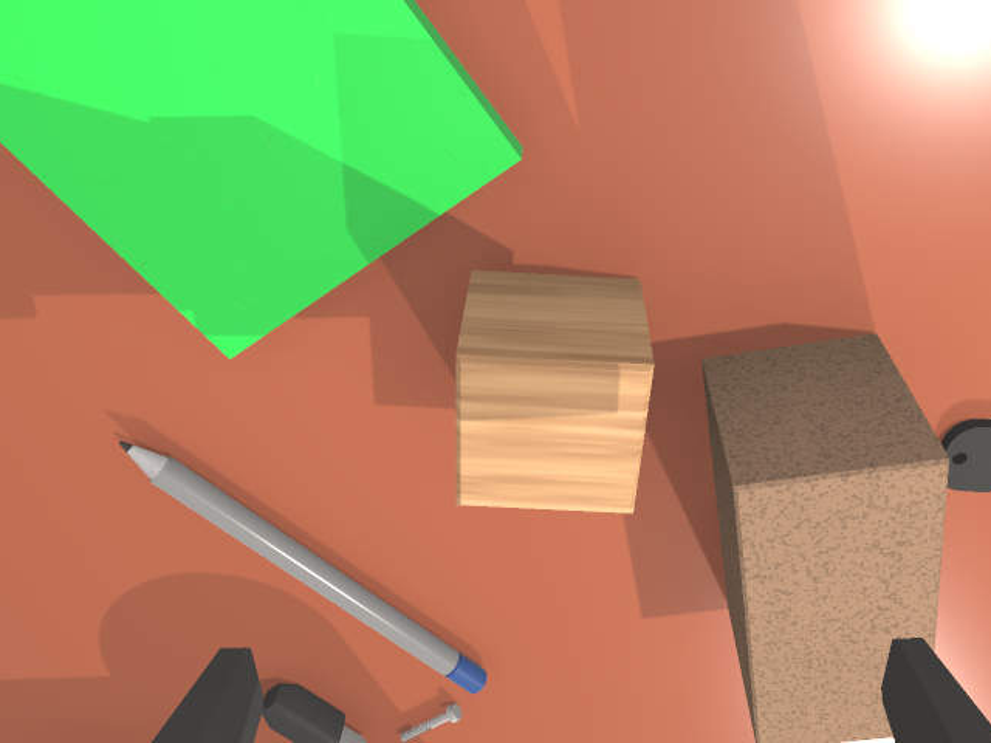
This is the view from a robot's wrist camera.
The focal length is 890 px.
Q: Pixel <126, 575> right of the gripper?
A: no
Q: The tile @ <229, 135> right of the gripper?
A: no
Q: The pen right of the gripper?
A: no
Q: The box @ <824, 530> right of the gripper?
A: yes
